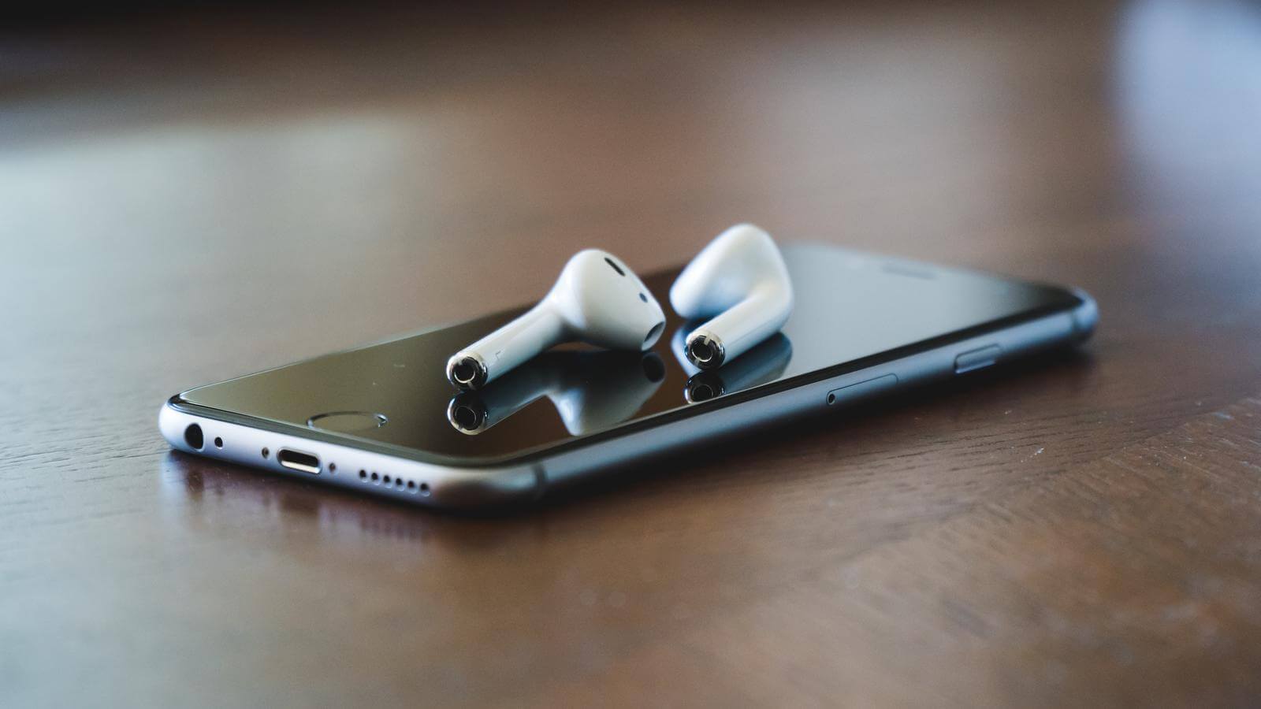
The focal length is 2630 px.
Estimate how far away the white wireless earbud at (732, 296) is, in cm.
42.7
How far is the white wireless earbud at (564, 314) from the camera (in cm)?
41.1
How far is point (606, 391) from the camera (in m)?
0.395
